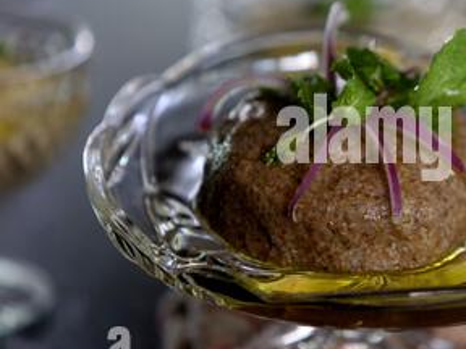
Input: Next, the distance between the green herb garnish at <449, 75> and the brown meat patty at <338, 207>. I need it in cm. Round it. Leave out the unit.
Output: 4
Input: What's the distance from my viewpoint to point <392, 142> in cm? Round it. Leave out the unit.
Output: 43
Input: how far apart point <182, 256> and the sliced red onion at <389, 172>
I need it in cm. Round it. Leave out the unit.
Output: 5
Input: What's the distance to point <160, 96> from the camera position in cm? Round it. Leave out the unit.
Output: 48
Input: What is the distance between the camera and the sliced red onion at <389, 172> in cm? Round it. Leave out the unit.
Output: 43
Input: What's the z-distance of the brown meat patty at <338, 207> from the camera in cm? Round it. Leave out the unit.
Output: 42
